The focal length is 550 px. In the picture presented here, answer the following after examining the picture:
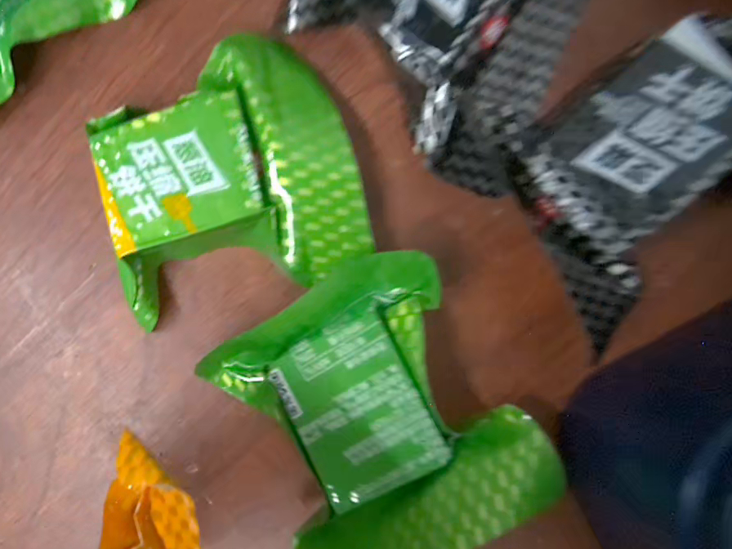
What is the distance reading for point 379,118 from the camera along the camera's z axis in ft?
0.528

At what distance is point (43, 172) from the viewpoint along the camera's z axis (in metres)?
0.151

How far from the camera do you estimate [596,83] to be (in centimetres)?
15.1

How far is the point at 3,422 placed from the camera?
148 millimetres

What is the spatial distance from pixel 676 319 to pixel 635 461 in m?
0.062

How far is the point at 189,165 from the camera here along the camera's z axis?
0.446ft

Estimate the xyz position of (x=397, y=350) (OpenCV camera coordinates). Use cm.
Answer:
(0.7, 1.8, 14.4)

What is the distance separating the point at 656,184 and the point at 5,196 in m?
0.172

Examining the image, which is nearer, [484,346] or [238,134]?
[238,134]

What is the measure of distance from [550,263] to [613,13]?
0.061 metres

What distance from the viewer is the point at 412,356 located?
0.473 ft

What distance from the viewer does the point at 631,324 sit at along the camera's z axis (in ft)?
0.545

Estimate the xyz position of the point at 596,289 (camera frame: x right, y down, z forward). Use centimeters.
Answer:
(5.3, 0.4, 15.0)

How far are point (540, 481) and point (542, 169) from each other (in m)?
0.068

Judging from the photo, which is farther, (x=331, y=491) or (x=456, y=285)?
(x=456, y=285)

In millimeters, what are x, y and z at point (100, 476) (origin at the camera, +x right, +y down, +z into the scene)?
(-81, 58, 151)

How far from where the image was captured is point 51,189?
0.495ft

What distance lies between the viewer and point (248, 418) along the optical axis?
0.156 metres

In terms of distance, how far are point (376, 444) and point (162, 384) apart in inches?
2.53

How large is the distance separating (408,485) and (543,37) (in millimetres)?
111
